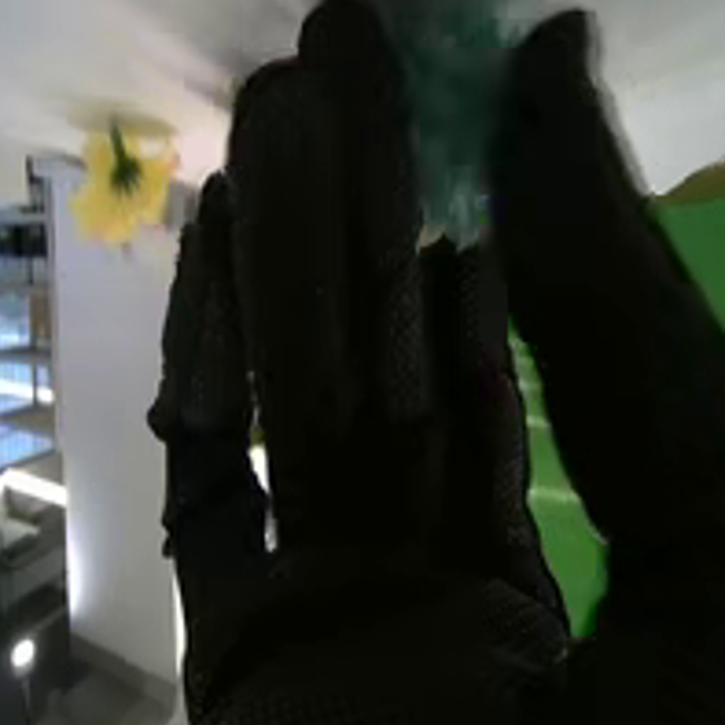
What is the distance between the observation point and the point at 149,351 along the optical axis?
2.957 m

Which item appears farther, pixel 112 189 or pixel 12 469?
pixel 12 469

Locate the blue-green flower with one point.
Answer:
(454, 104)

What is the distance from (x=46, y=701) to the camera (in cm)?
320.1

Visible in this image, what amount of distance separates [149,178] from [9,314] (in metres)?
5.080

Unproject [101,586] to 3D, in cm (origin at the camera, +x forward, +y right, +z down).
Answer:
(325.0, -203.0, 98.1)

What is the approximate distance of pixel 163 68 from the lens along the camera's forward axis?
0.407ft

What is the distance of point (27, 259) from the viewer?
387.7 centimetres

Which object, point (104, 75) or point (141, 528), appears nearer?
point (104, 75)

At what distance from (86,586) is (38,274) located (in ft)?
5.839

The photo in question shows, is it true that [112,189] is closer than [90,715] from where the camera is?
Yes

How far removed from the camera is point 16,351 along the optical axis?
13.180 feet

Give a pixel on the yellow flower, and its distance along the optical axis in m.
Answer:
(119, 189), 0.164 m

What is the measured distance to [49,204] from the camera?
10.473 feet

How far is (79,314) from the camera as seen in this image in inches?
121.94

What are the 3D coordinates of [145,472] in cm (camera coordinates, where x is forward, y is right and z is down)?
(305.2, -158.7, 45.4)

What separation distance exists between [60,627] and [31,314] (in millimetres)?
1664

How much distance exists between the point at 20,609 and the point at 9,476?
1026 mm

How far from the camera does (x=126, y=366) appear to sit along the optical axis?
3.017 m
